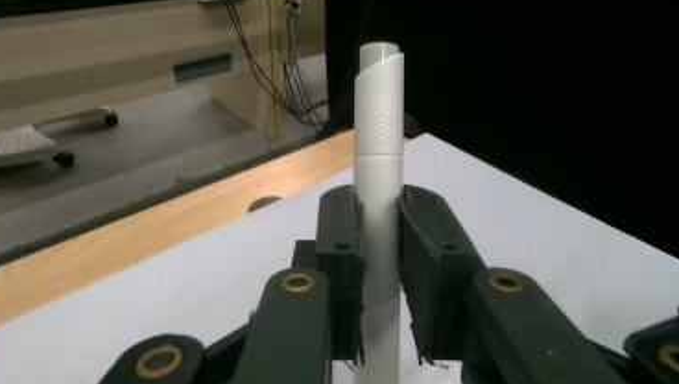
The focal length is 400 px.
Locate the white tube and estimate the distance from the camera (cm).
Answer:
(381, 161), 9.6 cm

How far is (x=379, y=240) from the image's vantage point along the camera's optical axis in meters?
0.10

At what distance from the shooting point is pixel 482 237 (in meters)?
0.40

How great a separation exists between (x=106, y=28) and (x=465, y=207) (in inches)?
46.68

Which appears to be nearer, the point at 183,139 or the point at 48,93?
the point at 48,93

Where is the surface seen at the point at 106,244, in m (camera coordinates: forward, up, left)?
(0.391, -0.052, 0.232)

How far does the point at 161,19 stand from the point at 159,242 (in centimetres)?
108.1

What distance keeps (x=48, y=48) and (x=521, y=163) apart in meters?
1.32

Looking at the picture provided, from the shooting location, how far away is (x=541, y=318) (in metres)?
0.06

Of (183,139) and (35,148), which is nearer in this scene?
(35,148)

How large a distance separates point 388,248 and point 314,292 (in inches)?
1.27

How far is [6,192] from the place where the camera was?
1362mm

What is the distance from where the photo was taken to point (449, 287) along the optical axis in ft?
0.25

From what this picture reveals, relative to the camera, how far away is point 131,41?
1208mm

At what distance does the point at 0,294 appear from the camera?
0.34 m

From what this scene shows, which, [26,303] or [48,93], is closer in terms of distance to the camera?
[26,303]

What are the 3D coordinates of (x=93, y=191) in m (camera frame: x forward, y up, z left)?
(1.394, 0.003, 0.870)

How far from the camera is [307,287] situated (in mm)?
70
